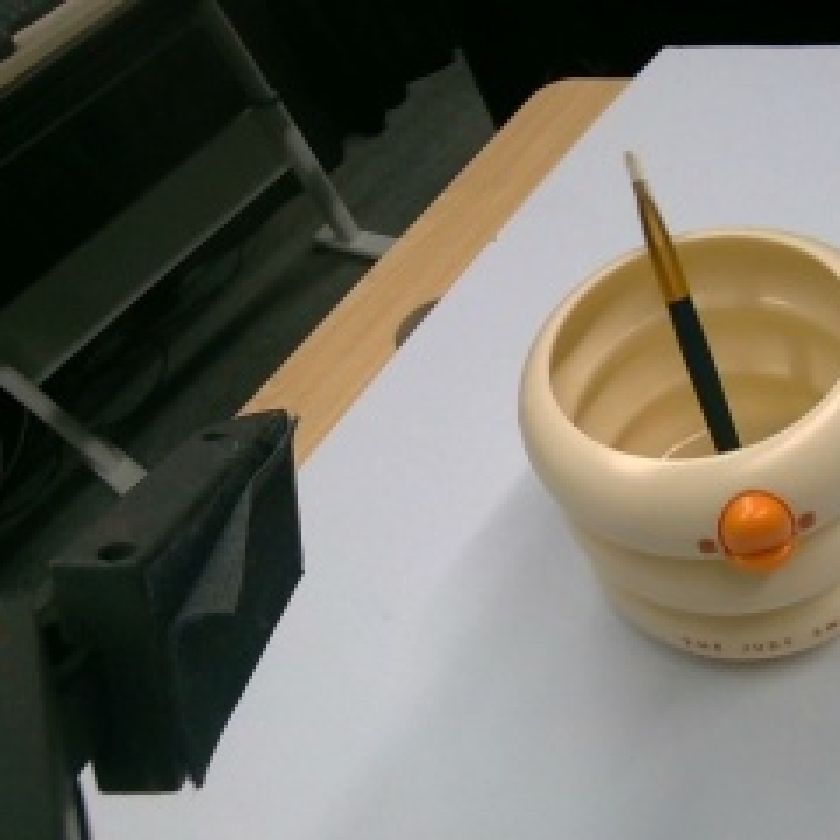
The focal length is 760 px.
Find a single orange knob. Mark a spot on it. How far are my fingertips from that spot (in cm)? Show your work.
Where the fingertips would meet: pixel (569, 471), depth ≈ 11.4 cm
Single orange knob: pixel (757, 523), depth ≈ 16.7 cm
Ahead = object depth - fingertip depth = 16.7 - 11.4 = 5.3 cm
Right of the fingertips ≈ 4.6 cm
Down from the fingertips ≈ 1.5 cm
Total distance = √(ahead² + right² + down²) = √(5.3² + 4.6² + 1.5²) = 7.2 cm
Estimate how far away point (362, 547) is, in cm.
32.3
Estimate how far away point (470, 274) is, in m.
0.42
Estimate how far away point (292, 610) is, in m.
0.32
